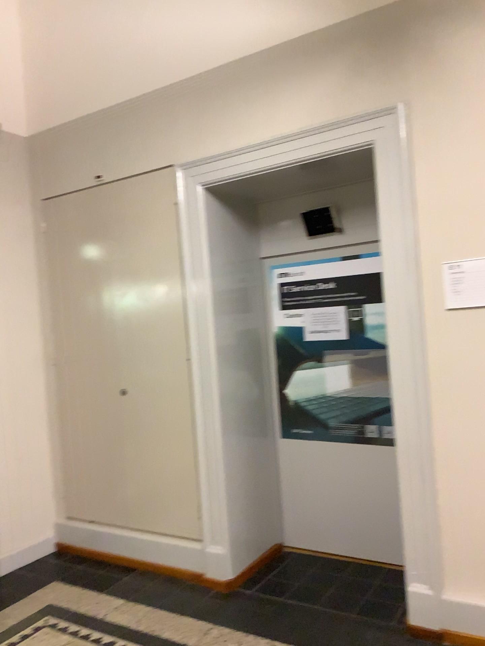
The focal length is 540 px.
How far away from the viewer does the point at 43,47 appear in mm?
3861

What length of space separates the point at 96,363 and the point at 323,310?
160 centimetres

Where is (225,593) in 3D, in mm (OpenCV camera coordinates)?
(-93, 1566, 3031)

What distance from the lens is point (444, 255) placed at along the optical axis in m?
2.44

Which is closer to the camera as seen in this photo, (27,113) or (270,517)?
(270,517)

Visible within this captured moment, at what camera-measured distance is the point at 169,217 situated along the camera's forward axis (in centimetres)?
332

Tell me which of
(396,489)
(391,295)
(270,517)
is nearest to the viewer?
(391,295)

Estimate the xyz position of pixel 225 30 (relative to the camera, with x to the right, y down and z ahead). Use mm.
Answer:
(-94, -1622, 3045)

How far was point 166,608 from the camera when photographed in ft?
9.51

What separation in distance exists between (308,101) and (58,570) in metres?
3.25

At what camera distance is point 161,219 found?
3354 mm

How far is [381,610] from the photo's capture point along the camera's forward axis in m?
2.73

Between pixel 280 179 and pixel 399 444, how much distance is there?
1.62m

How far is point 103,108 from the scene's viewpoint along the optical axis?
3.60 meters

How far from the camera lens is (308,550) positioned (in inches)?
139

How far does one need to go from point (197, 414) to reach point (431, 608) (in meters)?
1.57

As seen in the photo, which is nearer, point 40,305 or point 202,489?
point 202,489

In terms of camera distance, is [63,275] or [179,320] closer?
[179,320]

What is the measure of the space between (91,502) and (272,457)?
53.0 inches

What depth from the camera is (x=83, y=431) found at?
381cm

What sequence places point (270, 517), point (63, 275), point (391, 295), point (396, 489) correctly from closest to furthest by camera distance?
point (391, 295)
point (396, 489)
point (270, 517)
point (63, 275)

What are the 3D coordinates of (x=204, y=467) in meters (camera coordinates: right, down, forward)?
(-0.22, 0.90, 3.20)

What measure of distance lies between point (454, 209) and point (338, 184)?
99 centimetres
